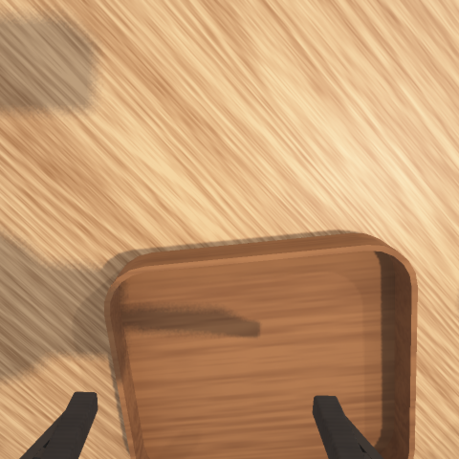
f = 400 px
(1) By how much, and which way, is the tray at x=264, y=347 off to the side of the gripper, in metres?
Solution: 0.027 metres right to line up with the tray at x=264, y=347.
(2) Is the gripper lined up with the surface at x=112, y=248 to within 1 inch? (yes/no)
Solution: no
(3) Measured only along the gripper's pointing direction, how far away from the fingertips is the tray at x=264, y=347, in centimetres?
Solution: I'd say 5.0 centimetres.
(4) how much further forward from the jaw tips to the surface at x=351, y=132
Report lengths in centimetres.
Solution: Approx. 5.3 centimetres.
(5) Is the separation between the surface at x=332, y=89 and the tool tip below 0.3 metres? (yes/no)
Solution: yes
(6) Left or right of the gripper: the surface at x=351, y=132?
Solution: That's right.
